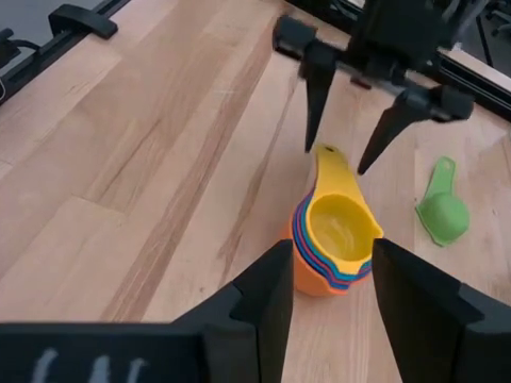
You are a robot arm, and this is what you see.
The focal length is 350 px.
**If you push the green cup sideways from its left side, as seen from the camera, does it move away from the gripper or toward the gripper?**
away from the gripper

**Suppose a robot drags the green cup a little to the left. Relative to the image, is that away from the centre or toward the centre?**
toward the centre

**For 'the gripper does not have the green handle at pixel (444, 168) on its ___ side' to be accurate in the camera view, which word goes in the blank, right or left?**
left

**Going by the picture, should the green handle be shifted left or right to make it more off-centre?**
right

